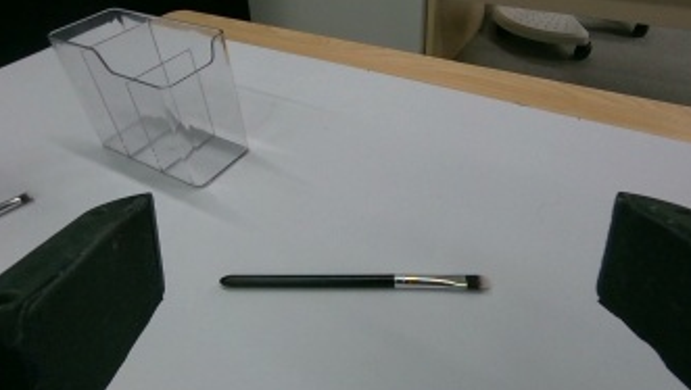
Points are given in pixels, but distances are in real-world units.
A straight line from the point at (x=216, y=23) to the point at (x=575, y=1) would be 107.7 centimetres long.
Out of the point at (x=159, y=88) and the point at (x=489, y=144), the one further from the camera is the point at (x=489, y=144).
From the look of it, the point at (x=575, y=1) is 125.4 centimetres from the camera.
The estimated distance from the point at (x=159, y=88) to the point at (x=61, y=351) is 24.9 centimetres.
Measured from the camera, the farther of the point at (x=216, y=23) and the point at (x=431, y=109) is the point at (x=216, y=23).
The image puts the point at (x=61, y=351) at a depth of 6.0 centimetres.
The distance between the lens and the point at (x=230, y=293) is 26.6 centimetres.
